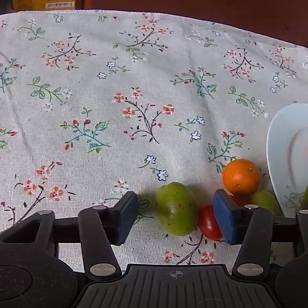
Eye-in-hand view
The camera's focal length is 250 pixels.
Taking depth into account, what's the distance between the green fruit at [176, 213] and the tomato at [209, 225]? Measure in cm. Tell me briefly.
The distance of the green fruit at [176, 213] from the tomato at [209, 225] is about 2.6 cm.
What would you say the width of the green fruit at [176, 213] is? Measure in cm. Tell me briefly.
The estimated width of the green fruit at [176, 213] is 2.7 cm.
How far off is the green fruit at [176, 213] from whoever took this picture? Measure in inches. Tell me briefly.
The distance from the camera to the green fruit at [176, 213] is 6.1 in.
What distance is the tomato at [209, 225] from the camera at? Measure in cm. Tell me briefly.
The distance from the camera to the tomato at [209, 225] is 16.1 cm.
